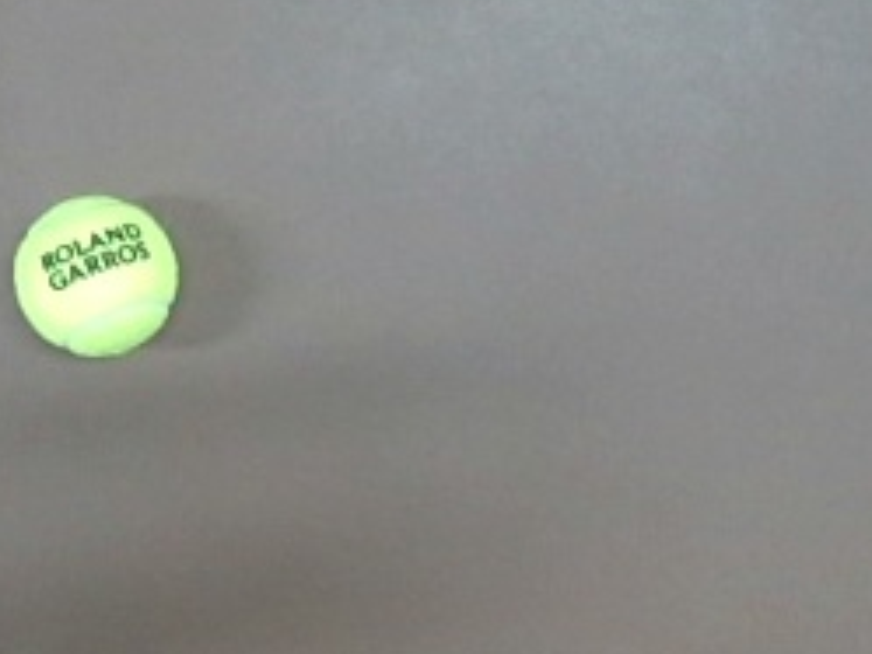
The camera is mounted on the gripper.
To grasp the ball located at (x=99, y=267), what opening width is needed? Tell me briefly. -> Probably around 2.6 inches.
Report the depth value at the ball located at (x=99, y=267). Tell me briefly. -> Depth: 21.7 inches.
